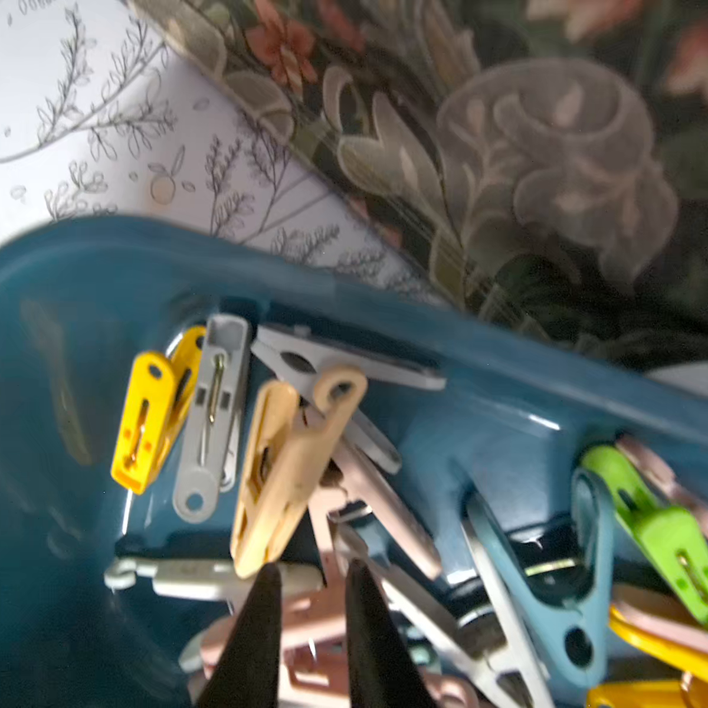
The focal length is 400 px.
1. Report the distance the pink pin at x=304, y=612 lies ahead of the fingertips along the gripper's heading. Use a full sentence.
The gripper's remaining advance to be level with the pink pin at x=304, y=612 is 1.0cm.
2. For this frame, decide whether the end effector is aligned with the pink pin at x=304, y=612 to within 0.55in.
Nope.
